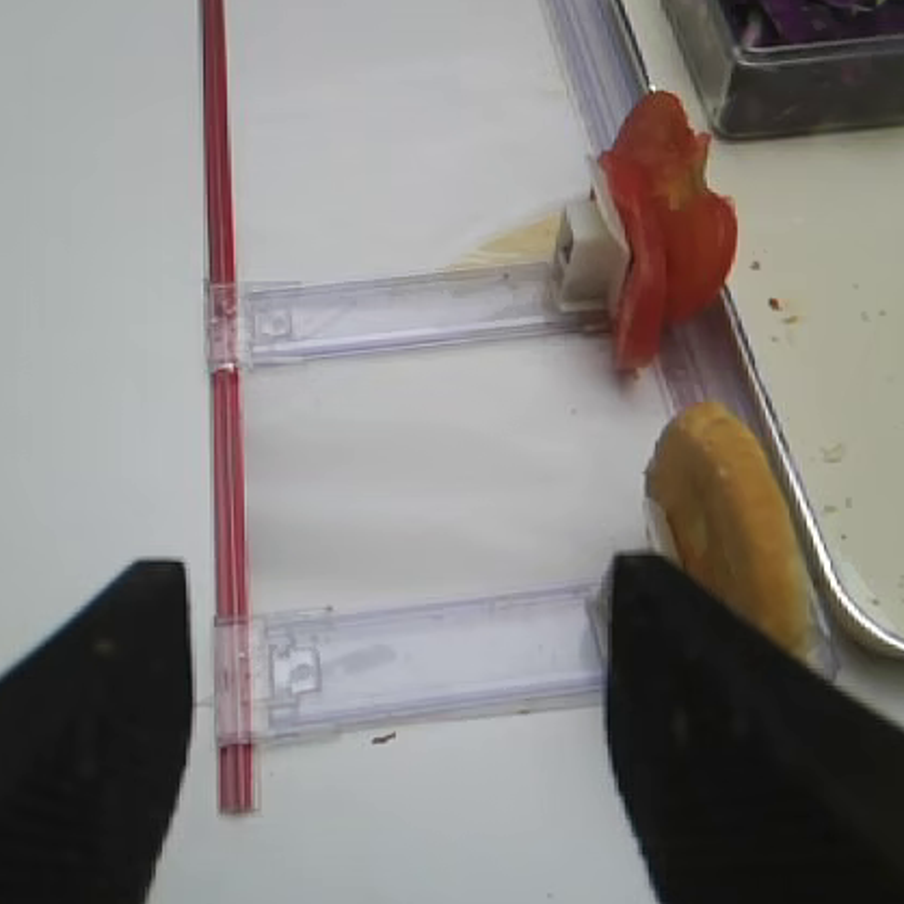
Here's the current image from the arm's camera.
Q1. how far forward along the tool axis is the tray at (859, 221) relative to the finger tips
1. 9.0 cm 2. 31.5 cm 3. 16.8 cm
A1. 2

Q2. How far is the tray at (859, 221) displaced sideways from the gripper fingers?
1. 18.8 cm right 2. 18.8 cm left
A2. 1

